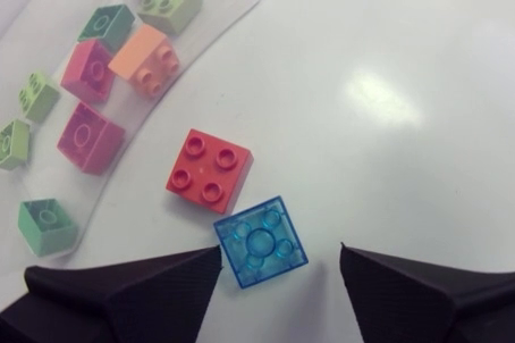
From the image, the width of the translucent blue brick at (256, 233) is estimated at 3.2cm.
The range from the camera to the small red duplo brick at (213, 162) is 11.3cm.
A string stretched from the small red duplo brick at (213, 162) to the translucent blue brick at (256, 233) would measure 3.7cm.
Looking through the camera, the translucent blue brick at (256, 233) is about 10.9cm away.
